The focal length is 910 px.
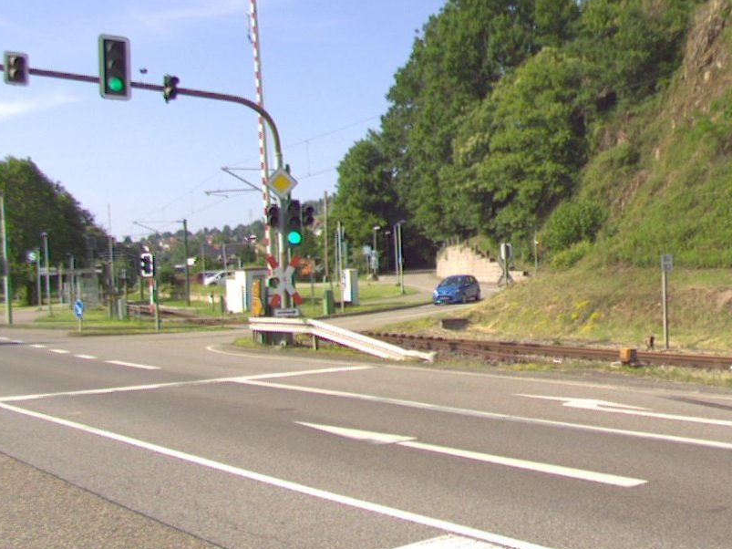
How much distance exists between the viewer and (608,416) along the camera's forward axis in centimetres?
1160

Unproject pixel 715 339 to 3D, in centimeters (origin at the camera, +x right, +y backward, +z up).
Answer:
(904, -2245, -166)

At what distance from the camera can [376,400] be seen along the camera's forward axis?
47.4ft

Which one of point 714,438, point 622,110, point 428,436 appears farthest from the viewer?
point 622,110

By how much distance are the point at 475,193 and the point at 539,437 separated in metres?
65.5

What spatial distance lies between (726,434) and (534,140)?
60340 millimetres

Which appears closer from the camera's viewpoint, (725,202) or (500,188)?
(725,202)

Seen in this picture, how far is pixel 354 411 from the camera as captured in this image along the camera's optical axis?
12947 millimetres

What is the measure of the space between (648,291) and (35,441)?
68.0 ft

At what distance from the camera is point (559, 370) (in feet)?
65.2

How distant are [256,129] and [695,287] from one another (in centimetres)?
1347

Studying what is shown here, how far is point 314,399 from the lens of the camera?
14919 mm

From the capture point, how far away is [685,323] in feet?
79.4

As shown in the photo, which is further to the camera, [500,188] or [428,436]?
[500,188]

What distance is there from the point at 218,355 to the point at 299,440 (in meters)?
19.8

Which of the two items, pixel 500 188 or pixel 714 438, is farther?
pixel 500 188

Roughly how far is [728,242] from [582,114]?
129 feet

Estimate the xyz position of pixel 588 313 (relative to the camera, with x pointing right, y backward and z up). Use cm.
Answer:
(714, -2846, -121)

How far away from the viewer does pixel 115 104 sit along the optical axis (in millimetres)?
21501

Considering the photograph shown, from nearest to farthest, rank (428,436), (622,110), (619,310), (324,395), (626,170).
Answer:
1. (428,436)
2. (324,395)
3. (619,310)
4. (626,170)
5. (622,110)

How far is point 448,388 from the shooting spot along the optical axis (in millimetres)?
15895

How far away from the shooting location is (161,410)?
566 inches

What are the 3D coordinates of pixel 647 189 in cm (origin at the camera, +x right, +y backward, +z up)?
(1879, -5858, 560)
